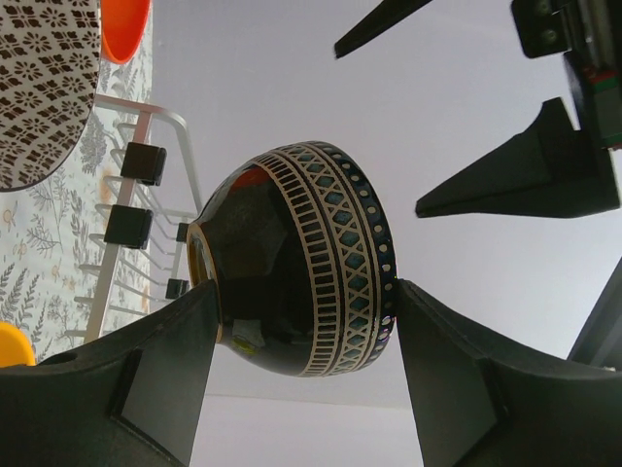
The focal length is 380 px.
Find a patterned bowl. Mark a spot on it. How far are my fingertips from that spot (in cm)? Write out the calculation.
Where the fingertips would meet: pixel (307, 287), depth: about 14.9 cm
Patterned bowl: pixel (290, 237), depth: about 13.5 cm
Ahead = object depth - fingertip depth = 13.5 - 14.9 = -1.4 cm
Right of the fingertips: about -0.6 cm
Down from the fingertips: about -1.9 cm
Total distance = sqrt(ahead^2 + right^2 + down^2) = sqrt((-1.4)^2 + (-0.6)^2 + (-1.9)^2) = 2.4 cm
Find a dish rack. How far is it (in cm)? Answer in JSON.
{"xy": [139, 221], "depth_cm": 28.5}
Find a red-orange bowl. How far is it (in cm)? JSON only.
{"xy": [123, 17], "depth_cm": 24.3}
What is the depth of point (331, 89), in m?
0.598
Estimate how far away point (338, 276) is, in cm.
13.3
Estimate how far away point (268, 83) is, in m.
0.586
